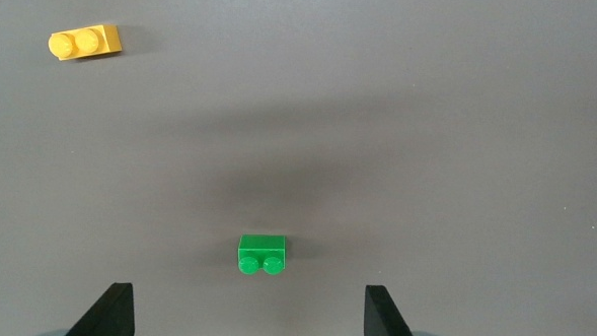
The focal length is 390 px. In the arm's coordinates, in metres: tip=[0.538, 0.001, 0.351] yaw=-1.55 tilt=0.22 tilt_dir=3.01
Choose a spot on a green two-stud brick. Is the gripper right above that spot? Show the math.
Green two-stud brick: pixel (264, 254)
Spot straight below the gripper: (276, 109)
Gap right in the picture ≈ -0.019 m
Gap up in the picture ≈ -0.184 m
Picture right, in the arm's axes = (cos(yaw), sin(yaw)) = (cos(-1.55), sin(-1.55)) = (0.021, -1.000)
Picture up, in the arm's axes = (-sin(yaw), cos(yaw)) = (1.000, 0.021)
Move = gap right × picture right + gap up × picture up = -0.019 × (0.021, -1.000) + (-0.184) × (1.000, 0.021) = (-0.184, 0.015) m
Goal = tip + move = (0.538, 0.001) + (-0.184, 0.015) = (0.354, 0.016) m
Length of the move = √((-0.184)² + 0.015²) = 0.185 m
Lined up (within 0.02 m)? 0.185 ≥ 0.02, so no
